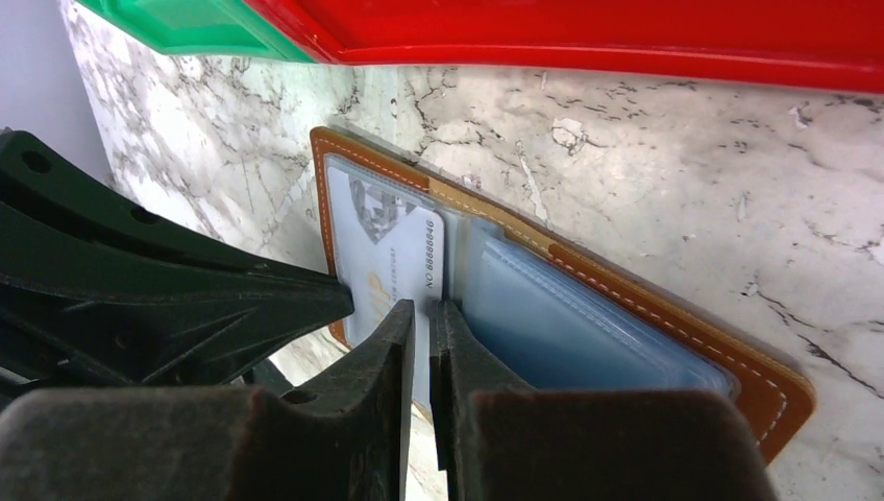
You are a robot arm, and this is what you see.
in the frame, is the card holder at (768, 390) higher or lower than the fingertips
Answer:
lower
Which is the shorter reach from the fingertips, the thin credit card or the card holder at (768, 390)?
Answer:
the thin credit card
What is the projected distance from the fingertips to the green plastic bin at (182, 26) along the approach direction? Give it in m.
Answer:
0.07 meters
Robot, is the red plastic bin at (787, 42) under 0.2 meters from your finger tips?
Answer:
yes
